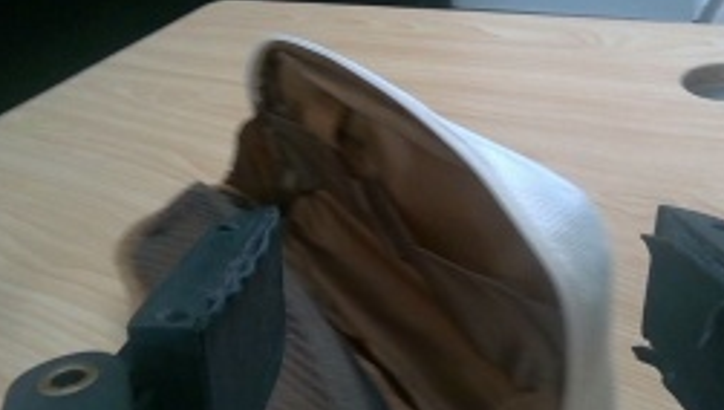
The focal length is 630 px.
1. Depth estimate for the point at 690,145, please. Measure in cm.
Maybe 32.9 cm.
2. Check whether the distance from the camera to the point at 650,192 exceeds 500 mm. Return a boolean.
False
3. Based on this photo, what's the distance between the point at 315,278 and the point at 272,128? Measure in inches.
Looks like 3.1 in.
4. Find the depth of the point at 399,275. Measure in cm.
26.7 cm.
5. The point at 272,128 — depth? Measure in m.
It's 0.317 m away.
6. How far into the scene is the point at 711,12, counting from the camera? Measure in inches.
Estimated at 66.7 in.
